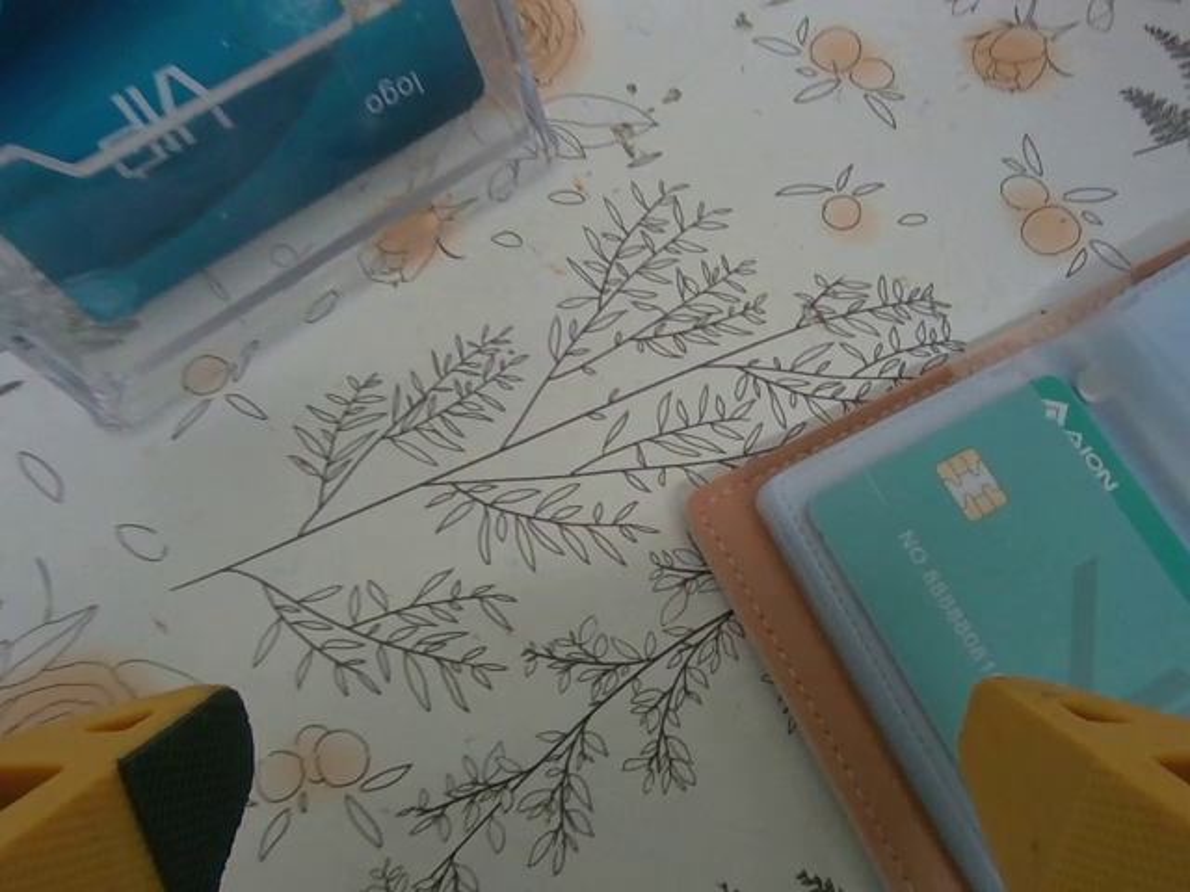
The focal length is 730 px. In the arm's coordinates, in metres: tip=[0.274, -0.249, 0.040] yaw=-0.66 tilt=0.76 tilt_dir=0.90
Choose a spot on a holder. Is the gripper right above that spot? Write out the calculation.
Holder: pixel (798, 612)
Going straight down, the gripper lands at: (600, 710)
Error right in the picture ≈ 0.033 m
Error up in the picture ≈ 0.016 m
Picture right, in the arm's axes = (cos(yaw), sin(yaw)) = (cos(-0.66), sin(-0.66)) = (0.790, -0.613)
Picture up, in the arm's axes = (-sin(yaw), cos(yaw)) = (0.613, 0.790)
Move = error right × picture right + error up × picture up = 0.033 × (0.790, -0.613) + 0.016 × (0.613, 0.790) = (0.036, -0.008) m
Target = tip + move = (0.274, -0.249) + (0.036, -0.008) = (0.310, -0.257) m
Length of the move = √(0.036² + (-0.008)²) = 0.037 m
Lined up (within 0.02 m)? 0.037 ≥ 0.02, so no
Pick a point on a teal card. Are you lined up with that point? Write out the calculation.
Teal card: pixel (986, 558)
Going straight down, the gripper lands at: (600, 710)
Error right in the picture ≈ 0.064 m
Error up in the picture ≈ 0.023 m
Picture right, in the arm's axes = (cos(yaw), sin(yaw)) = (cos(-0.66), sin(-0.66)) = (0.790, -0.613)
Picture up, in the arm's axes = (-sin(yaw), cos(yaw)) = (0.613, 0.790)
Move = error right × picture right + error up × picture up = 0.064 × (0.790, -0.613) + 0.023 × (0.613, 0.790) = (0.065, -0.021) m
Target = tip + move = (0.274, -0.249) + (0.065, -0.021) = (0.339, -0.270) m
Length of the move = √(0.065² + (-0.021)²) = 0.068 m
Lined up (within 0.02 m)? 0.068 ≥ 0.02, so no
